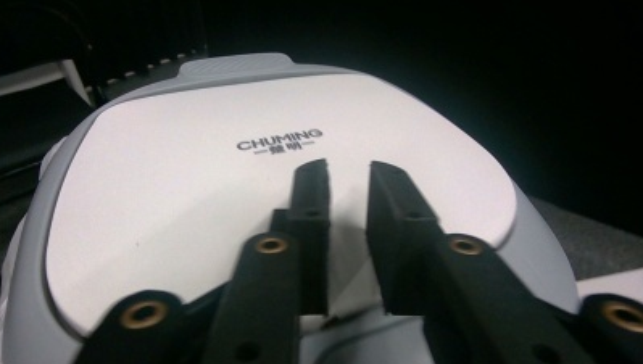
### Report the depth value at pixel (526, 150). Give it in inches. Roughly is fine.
48

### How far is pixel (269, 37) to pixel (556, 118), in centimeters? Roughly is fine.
106

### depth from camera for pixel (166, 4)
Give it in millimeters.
2023

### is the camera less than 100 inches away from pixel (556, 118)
Yes.

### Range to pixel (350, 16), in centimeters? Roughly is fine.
129

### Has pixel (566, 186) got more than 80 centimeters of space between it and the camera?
Yes.

